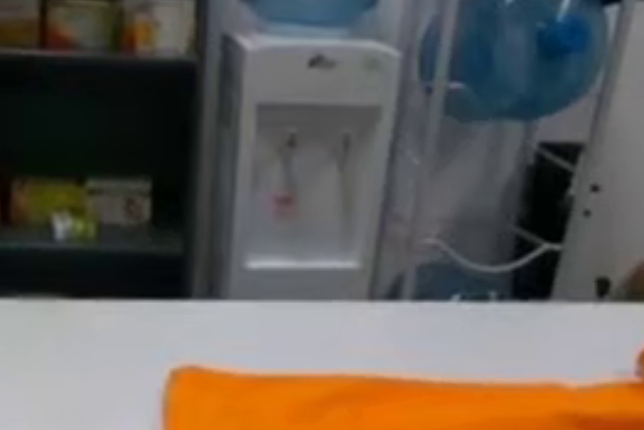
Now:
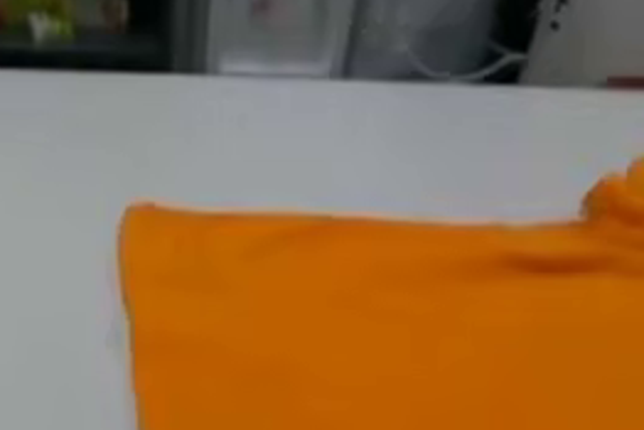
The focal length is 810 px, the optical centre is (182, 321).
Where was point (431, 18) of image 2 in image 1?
[458, 208]
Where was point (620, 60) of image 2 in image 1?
out of view
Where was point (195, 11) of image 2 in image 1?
[219, 208]
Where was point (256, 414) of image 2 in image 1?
out of view
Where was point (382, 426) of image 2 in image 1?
out of view
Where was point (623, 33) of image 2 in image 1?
out of view
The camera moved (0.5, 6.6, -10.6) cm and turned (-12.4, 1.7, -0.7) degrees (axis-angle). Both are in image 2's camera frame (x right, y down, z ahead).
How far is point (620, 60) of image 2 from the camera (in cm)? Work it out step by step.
In image 1: out of view, so can't triangulate
Depth: about 210.7 cm
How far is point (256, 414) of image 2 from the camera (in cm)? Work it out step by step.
In image 1: out of view, so can't triangulate
Depth: about 35.9 cm
